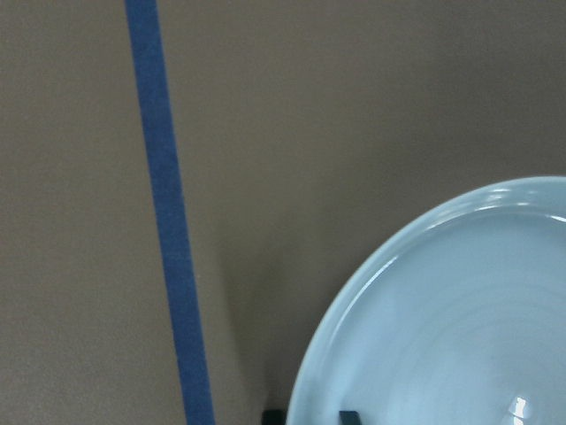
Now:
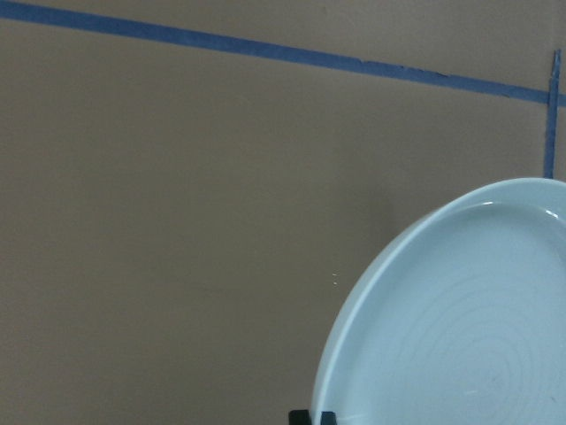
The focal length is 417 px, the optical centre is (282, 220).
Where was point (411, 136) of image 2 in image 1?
out of view
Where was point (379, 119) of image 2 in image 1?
out of view
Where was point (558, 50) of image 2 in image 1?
out of view
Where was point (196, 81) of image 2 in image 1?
out of view
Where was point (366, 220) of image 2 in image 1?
out of view
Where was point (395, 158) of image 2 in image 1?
out of view
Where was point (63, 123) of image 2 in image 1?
out of view
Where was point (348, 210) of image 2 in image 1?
out of view
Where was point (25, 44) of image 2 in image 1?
out of view
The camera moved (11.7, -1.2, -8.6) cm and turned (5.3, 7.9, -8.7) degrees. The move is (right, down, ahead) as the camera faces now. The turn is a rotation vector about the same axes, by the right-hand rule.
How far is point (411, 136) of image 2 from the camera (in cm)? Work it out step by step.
In image 1: out of view, so can't triangulate
Depth by eye ≈ 30.1 cm
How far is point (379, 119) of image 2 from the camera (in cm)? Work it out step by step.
In image 1: out of view, so can't triangulate
Depth by eye ≈ 29.4 cm
